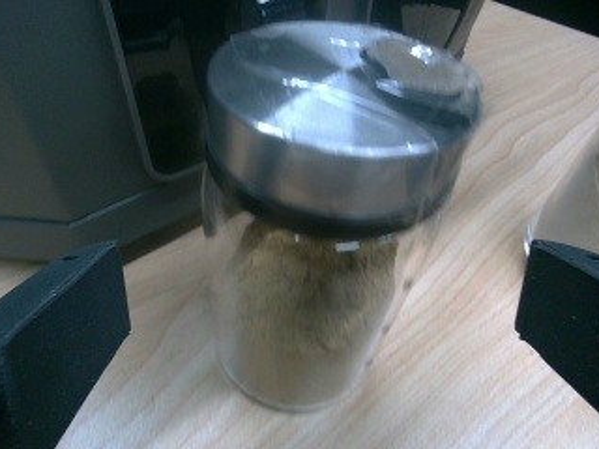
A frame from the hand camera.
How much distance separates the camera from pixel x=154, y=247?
6.8 inches
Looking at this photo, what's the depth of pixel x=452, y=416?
5.3 inches
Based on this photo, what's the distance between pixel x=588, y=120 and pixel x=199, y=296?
11.5 inches
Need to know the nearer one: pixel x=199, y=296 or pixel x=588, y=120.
Pixel x=199, y=296
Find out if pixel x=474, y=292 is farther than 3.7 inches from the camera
Yep
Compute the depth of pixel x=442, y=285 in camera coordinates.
6.8 inches
